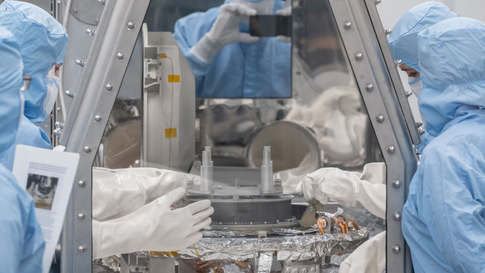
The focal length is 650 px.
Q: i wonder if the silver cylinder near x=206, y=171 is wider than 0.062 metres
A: Nope
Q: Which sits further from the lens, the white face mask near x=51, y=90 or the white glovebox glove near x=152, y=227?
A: The white face mask
